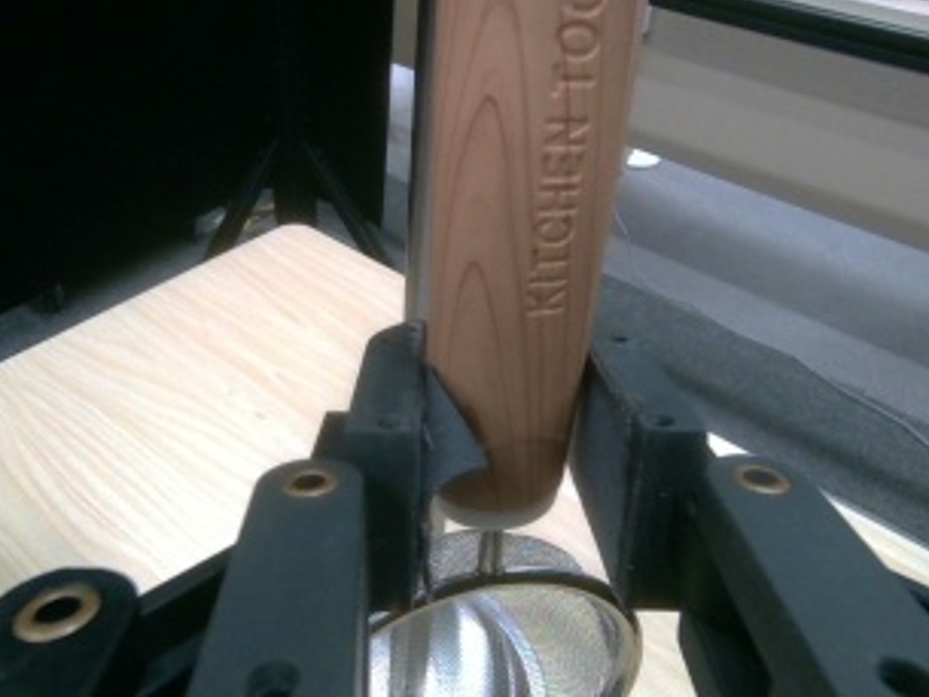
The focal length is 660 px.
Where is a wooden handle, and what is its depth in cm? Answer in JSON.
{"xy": [534, 22], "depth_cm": 7.4}
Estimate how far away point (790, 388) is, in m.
1.655
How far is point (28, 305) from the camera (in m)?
1.536
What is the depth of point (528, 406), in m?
0.091
